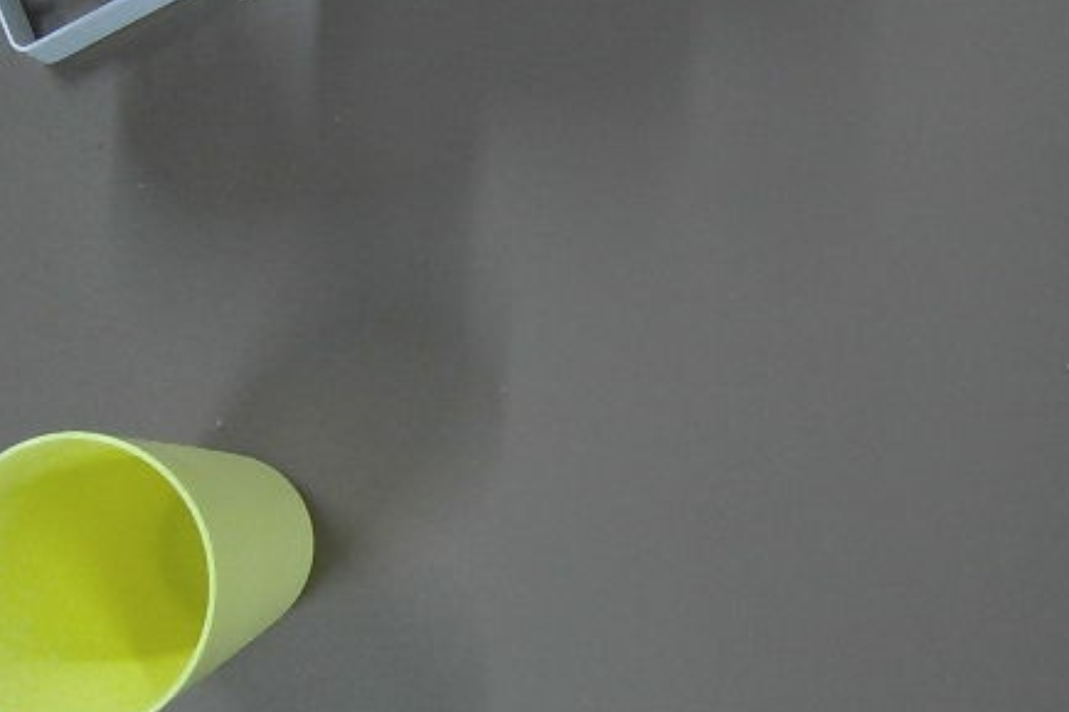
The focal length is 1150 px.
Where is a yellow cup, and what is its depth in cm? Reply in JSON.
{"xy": [102, 587], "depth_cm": 33.9}
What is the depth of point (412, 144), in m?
0.365
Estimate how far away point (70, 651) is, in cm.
31.5
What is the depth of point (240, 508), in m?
0.311
